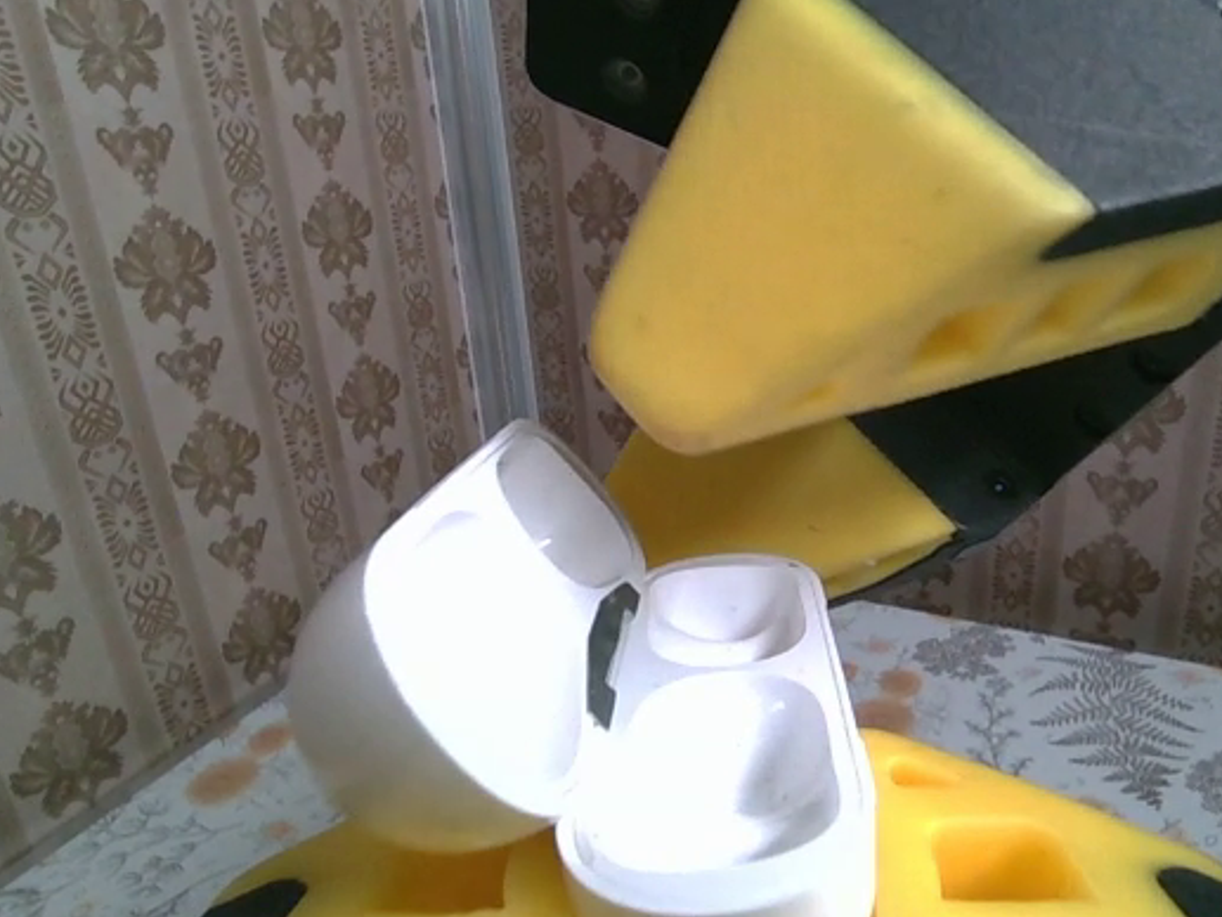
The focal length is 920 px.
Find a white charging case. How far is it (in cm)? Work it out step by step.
Location: (696, 766)
Endpoints: (378, 541), (871, 912)
Apparent size = √((871 - 378)² + (912 - 541)²) = 617 px
Real size ≈ 3.8 cm
Distance = focal length · real size / apparent size = 920 · 3.8 / 617 = 5.7 cm
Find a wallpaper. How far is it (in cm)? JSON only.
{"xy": [209, 350], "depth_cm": 61.0}
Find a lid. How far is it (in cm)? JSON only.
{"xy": [518, 542], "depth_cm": 7.6}
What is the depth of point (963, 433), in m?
0.160
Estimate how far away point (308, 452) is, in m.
0.693
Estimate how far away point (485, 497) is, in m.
0.076
